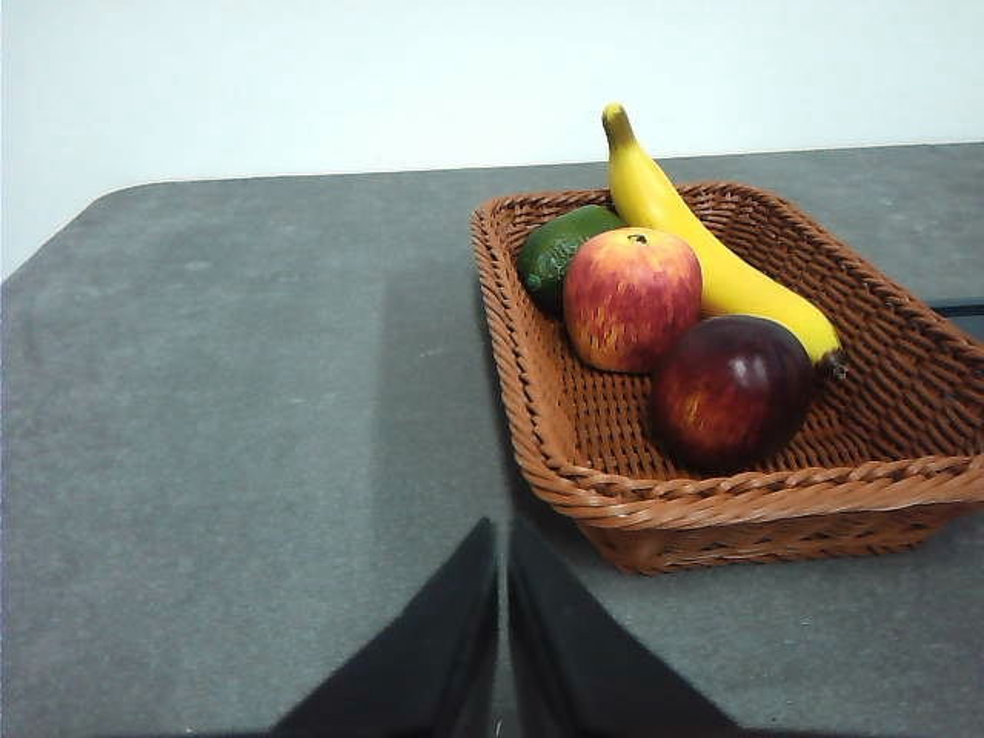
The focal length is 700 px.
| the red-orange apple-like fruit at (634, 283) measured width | 7 cm |
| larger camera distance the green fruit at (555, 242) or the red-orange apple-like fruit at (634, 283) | the green fruit |
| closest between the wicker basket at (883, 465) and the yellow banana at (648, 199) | the wicker basket |
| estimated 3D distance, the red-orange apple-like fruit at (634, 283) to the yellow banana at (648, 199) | 10 cm |
